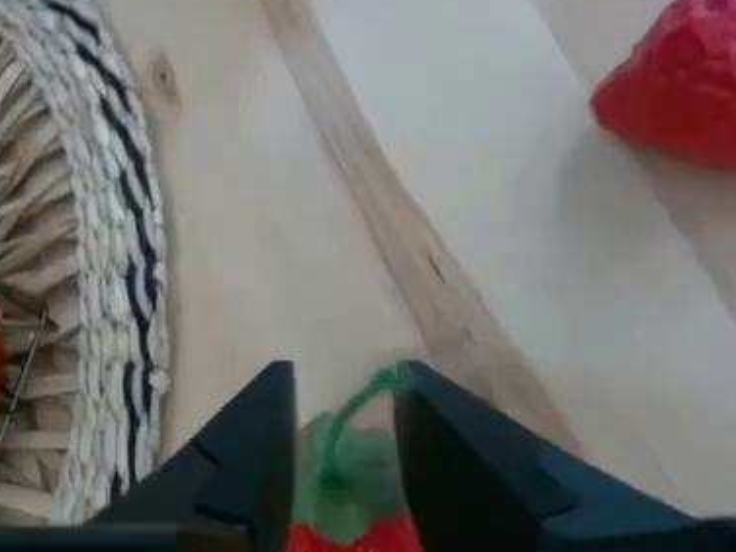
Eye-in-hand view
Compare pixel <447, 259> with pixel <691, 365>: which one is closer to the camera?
Pixel <691, 365>.
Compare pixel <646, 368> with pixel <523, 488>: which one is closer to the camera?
Pixel <523, 488>.
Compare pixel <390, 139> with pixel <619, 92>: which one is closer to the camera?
Pixel <619, 92>.
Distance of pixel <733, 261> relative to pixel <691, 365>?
0.9 inches.
